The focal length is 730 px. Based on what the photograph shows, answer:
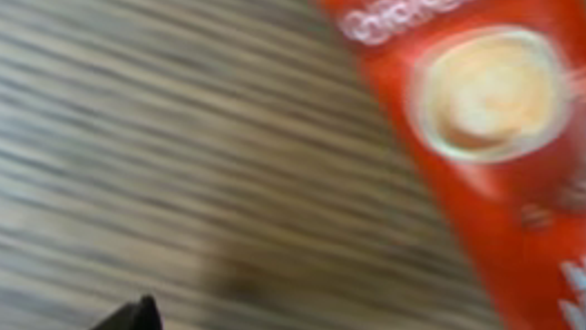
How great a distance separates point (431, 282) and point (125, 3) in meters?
0.06

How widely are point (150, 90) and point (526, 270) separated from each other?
0.06m

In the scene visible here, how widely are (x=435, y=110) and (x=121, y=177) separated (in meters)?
0.05

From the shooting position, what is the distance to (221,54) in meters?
0.10

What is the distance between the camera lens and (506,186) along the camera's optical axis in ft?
0.33

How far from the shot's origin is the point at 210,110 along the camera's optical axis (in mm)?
103

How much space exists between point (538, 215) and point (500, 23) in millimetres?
29

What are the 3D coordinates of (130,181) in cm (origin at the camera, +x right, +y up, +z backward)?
(-2.3, -0.2, -10.9)

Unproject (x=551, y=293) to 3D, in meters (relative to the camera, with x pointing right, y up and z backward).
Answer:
(0.038, -0.019, -0.106)

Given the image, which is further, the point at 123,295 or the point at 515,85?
the point at 123,295

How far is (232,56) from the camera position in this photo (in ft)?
0.33

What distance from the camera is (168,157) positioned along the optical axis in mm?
107

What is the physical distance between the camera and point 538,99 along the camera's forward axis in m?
0.09

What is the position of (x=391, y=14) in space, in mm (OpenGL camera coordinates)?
(13, 19, -91)

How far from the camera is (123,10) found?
0.323 ft

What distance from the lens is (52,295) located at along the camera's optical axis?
11.8 cm

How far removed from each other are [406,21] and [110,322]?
51 mm

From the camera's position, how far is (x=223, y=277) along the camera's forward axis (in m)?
0.11

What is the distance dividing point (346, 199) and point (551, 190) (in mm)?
29
